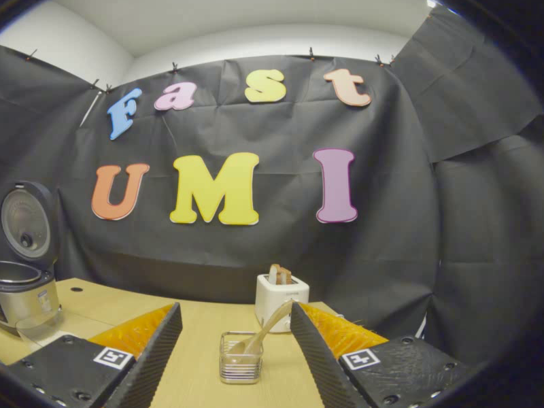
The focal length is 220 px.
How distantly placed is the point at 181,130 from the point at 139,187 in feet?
1.116

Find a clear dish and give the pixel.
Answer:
(41, 327)

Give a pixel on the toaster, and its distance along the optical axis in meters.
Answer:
(281, 295), 0.523 meters

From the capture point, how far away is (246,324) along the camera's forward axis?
22.08 inches

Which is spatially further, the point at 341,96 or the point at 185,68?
the point at 185,68

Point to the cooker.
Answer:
(13, 294)

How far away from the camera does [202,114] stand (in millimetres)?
903

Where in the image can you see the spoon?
(266,330)

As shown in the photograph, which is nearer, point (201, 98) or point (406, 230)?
point (406, 230)

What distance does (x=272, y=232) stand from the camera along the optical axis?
0.769 m

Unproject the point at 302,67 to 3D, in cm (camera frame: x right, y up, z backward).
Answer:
(18.8, 78.3, -93.5)

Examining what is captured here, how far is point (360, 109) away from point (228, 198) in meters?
0.708

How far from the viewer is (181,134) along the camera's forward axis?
0.883m

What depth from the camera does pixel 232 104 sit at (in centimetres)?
90.8

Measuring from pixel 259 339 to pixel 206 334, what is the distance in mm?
253

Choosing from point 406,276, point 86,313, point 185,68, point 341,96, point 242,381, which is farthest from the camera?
point 185,68

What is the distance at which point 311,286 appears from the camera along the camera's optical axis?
0.756 meters

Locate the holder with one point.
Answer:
(241,359)

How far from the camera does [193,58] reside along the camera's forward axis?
1155 mm

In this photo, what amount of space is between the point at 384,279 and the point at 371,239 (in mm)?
175

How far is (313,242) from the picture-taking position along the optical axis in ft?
2.505

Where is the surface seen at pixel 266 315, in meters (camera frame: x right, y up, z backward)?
(-0.004, -0.328, -0.518)
